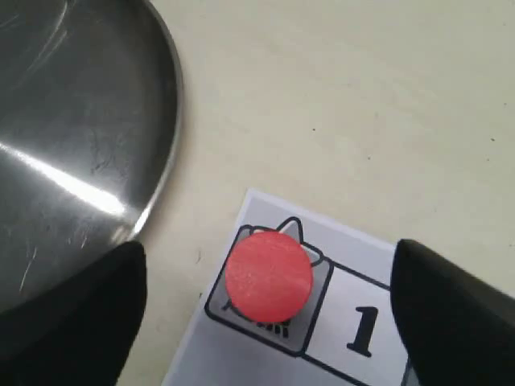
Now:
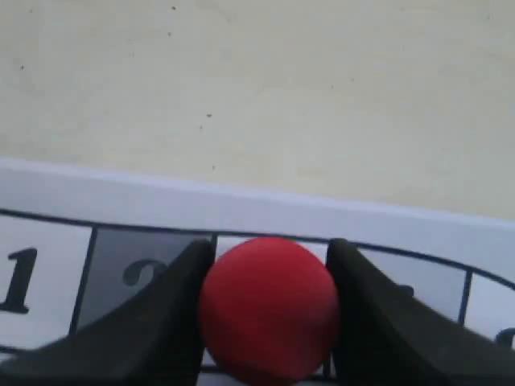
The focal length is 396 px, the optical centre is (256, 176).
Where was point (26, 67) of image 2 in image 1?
[374, 162]
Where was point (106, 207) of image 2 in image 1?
hidden
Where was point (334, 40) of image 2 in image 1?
out of view
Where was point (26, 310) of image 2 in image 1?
[369, 355]
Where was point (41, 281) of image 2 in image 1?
[381, 335]
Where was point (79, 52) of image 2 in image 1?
[414, 160]
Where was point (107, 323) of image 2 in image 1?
on the gripper
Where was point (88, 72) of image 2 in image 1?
[421, 178]
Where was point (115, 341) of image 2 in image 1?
on the gripper
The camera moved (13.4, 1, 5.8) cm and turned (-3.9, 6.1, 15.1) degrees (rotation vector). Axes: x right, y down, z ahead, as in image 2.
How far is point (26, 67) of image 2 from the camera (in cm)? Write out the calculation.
Match in image 1: (374, 162)
Lens distortion: small
With the camera's turn undone = (374, 162) rotated by (3.9, -6.1, -15.1) degrees = (319, 112)
Disparity in x = 319 - 26 = 293 px
Pixels from centre = 319 - 256 = 63 px
Depth = (focal length · move right - pixels from centre · move ahead) / disparity = (396 · 13.4 - 63 · 5.8) / 293 = (5306.4 - 365.4) / 293 = 4941 / 293 = 16.9 cm
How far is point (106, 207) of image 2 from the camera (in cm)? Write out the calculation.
Match in image 1: hidden, so can't triangulate
Depth ≈ 15.4 cm
